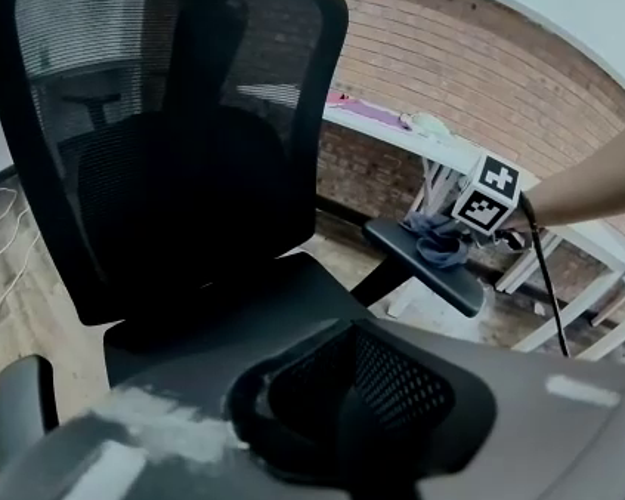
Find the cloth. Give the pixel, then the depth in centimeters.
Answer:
(439, 246), 35.5 centimeters

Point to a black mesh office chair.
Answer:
[161,132]

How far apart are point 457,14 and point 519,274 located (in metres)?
1.504

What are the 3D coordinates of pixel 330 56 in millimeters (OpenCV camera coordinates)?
(19, -318, 286)

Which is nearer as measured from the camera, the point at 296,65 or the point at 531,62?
the point at 296,65

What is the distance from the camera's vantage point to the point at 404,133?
568mm

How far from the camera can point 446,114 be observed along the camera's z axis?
2.669ft

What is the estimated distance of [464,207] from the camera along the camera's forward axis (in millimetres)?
247

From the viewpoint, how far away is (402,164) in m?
1.074

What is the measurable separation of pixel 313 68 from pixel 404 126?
453 mm

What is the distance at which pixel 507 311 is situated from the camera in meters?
1.094

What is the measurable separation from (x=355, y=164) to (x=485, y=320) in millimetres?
1177

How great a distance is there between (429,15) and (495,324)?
1661 millimetres

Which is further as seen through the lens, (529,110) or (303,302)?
(529,110)

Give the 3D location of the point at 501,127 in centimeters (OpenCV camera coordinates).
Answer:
(89.6, -55.6, 72.7)

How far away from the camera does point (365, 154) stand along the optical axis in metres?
1.125

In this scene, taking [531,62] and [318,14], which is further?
[531,62]

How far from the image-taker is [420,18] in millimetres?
588

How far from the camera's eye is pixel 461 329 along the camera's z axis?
0.998 metres
